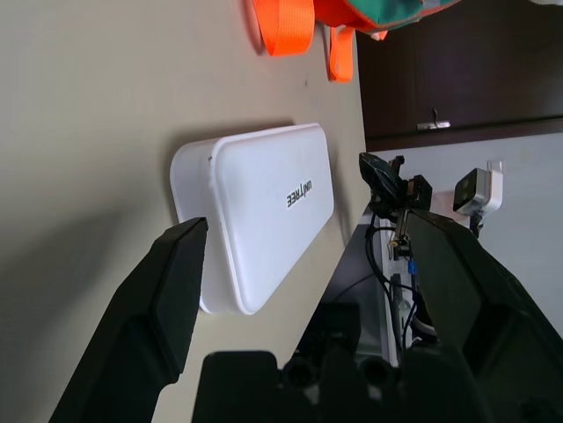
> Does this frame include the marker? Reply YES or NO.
NO
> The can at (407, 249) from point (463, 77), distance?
Not in the image
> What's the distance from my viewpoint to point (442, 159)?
203.8cm
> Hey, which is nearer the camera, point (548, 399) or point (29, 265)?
Point (548, 399)
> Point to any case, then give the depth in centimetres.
(263, 211), 19.0cm
